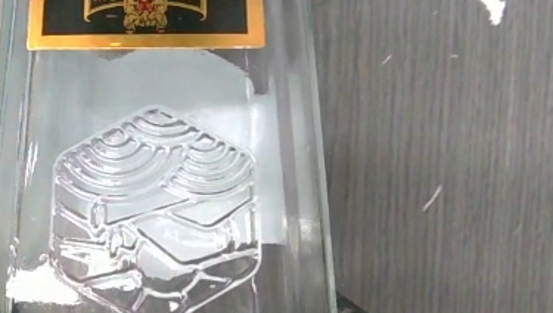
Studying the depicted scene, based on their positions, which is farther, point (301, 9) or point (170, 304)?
point (301, 9)

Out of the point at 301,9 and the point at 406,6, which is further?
the point at 406,6

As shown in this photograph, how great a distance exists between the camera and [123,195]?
0.365 feet

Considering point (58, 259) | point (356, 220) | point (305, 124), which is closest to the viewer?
point (58, 259)

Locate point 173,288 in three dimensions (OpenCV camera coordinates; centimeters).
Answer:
(-1.8, 2.3, 10.8)

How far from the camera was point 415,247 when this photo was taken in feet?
0.736

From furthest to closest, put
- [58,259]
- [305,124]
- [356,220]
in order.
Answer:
[356,220]
[305,124]
[58,259]

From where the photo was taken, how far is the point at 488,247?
226 millimetres

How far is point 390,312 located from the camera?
8.79 inches

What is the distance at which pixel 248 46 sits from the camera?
0.412ft

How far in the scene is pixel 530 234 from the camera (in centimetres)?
22.6

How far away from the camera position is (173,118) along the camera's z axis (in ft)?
0.387

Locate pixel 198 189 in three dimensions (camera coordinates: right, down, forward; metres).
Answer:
(-0.014, 0.006, 0.114)

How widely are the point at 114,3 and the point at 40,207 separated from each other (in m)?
0.043

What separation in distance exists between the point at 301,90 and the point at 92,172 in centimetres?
4.5

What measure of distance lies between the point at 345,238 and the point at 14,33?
13.6 cm

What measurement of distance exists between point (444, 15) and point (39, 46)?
14.9 cm

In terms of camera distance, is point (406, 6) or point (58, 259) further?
point (406, 6)

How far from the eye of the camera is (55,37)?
0.396ft

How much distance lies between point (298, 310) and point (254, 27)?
5.5cm

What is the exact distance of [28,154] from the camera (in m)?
0.113

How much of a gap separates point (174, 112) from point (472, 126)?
13.6 cm

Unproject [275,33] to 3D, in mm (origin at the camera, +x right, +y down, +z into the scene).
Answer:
(-1, -24, 129)
